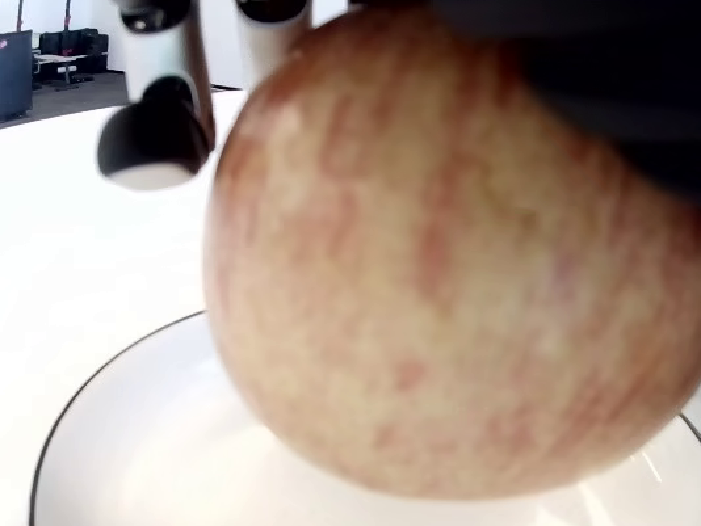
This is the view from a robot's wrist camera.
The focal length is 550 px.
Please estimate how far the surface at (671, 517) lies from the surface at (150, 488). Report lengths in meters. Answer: 0.15 meters
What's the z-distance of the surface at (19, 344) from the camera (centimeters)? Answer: 20 centimeters
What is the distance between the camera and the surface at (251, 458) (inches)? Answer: 6 inches
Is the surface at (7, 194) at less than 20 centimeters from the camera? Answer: No
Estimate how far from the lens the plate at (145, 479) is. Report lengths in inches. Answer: 5 inches
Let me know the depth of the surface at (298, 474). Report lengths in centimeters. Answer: 15 centimeters
